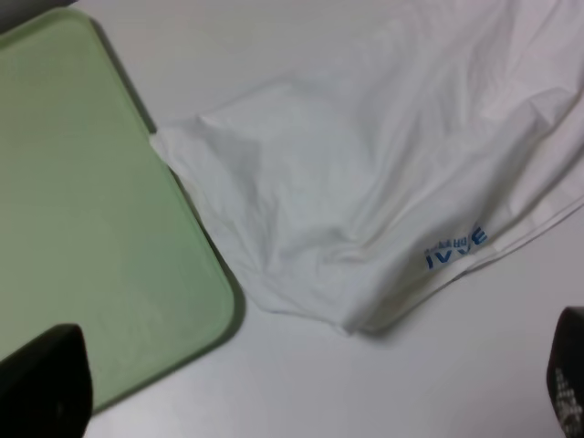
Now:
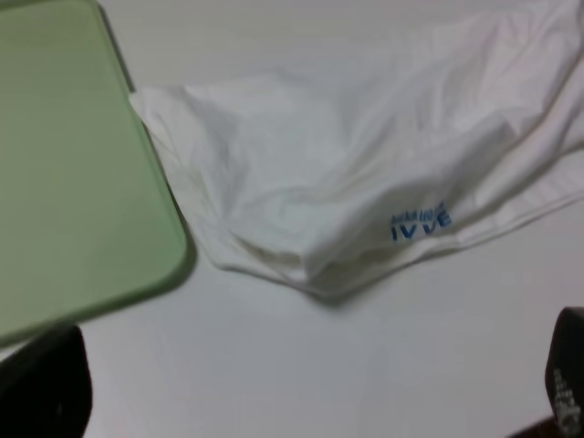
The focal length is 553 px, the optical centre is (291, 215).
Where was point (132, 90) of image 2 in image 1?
[151, 131]
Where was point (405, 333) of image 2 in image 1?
[451, 357]
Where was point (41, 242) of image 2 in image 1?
[105, 312]
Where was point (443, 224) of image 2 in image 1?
[479, 241]
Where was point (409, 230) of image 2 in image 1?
[444, 255]
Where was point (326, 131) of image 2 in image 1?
[349, 144]
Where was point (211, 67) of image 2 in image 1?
[222, 84]
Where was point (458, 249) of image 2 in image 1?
[497, 259]
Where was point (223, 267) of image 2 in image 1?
[271, 311]
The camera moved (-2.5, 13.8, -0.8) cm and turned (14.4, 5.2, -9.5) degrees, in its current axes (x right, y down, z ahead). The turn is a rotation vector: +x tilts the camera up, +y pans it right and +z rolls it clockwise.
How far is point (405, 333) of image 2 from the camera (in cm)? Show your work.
In image 1: (451, 357)
Lens distortion: small
Without the rotation = (451, 357) rotated by (-14.4, -5.2, 9.5) degrees = (372, 537)
Shift in y = 537 - 333 = 204 px
Pixels from centre = 537 - 215 = 322 px
Depth = (focal length × move down - pixels from centre × move ahead) / shift = (553 × 13.8 - 322 × (-0.8)) / 204 = (7631.4 - (-257.6)) / 204 = 7889 / 204 = 38.7 cm
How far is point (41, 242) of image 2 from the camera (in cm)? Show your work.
In image 1: (105, 312)
Lens distortion: small
Without the rotation = (105, 312) rotated by (-14.4, -5.2, 9.5) degrees = (3, 430)
Shift in y = 430 - 242 = 188 px
Pixels from centre = 430 - 215 = 215 px
Depth = (focal length × move down - pixels from centre × move ahead) / shift = (553 × 13.8 - 215 × (-0.8)) / 188 = (7631.4 - (-172)) / 188 = 7803.4 / 188 = 41.5 cm
